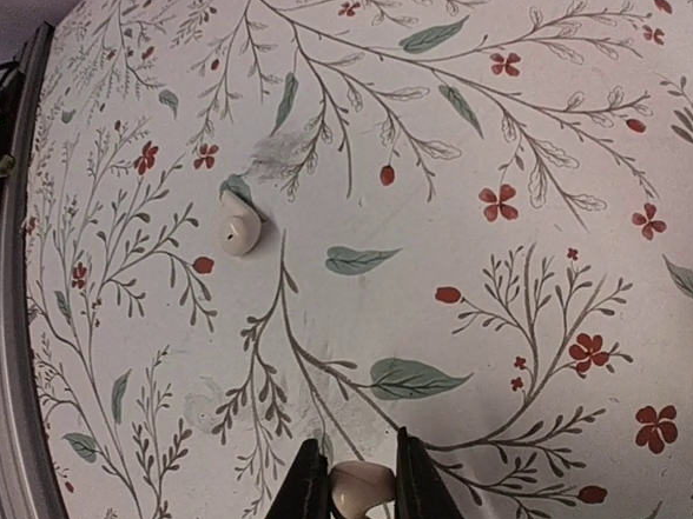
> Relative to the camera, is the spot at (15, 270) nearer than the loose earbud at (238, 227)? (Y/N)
N.
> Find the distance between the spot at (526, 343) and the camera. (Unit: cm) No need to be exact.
About 12 cm.
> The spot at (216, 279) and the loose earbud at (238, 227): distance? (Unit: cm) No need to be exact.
About 3 cm.
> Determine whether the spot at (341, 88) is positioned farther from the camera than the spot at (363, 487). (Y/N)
Y.
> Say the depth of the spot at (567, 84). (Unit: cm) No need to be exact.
About 13 cm.
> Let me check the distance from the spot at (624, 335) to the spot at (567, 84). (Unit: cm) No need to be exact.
About 10 cm.
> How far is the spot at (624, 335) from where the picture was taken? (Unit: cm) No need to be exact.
About 10 cm.
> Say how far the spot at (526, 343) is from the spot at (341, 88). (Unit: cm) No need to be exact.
About 13 cm.
